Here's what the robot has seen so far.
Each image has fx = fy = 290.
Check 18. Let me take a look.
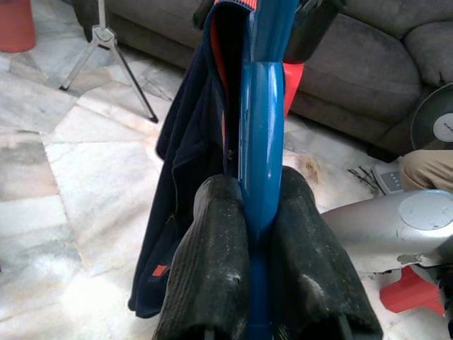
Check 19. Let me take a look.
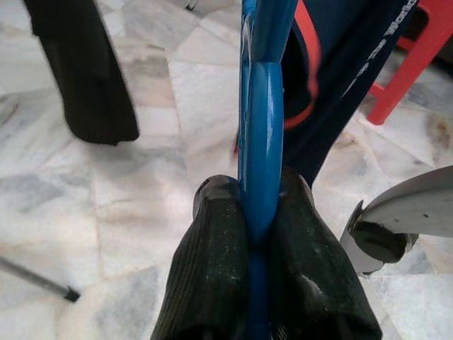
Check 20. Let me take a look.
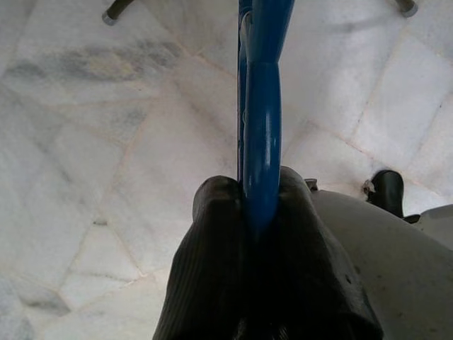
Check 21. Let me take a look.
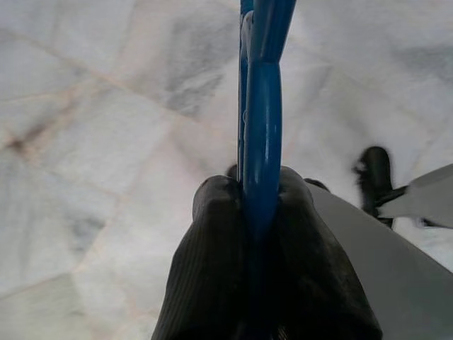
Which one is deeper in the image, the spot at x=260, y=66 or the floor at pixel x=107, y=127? floor at pixel x=107, y=127
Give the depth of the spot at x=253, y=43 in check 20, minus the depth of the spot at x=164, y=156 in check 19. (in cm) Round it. -87
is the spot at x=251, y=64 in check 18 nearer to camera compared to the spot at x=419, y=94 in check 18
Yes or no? yes
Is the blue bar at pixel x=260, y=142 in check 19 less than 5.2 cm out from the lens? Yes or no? no
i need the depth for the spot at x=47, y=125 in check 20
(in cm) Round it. 64
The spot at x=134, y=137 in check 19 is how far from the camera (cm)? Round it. 73
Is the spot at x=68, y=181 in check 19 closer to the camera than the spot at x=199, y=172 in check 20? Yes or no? no
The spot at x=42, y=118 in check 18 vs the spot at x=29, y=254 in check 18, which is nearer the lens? spot at x=29, y=254 in check 18
